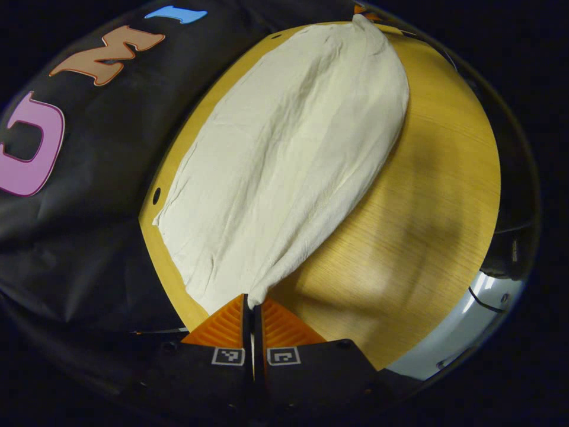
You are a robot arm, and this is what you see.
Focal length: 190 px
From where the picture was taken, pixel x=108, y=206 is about 23.1 centimeters away.
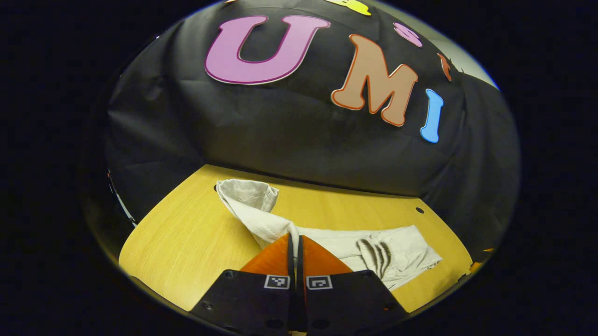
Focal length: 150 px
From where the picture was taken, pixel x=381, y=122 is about 40.0 centimeters away.
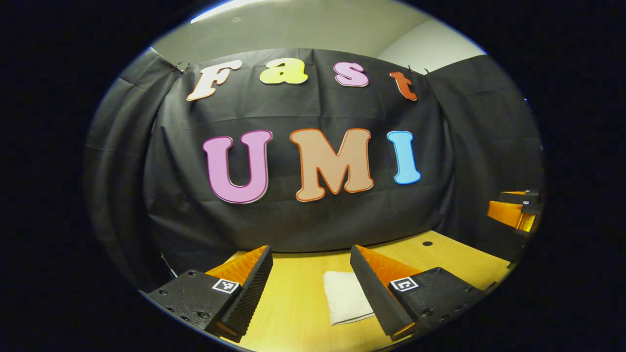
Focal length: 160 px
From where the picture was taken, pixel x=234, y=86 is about 52.4 centimeters away.
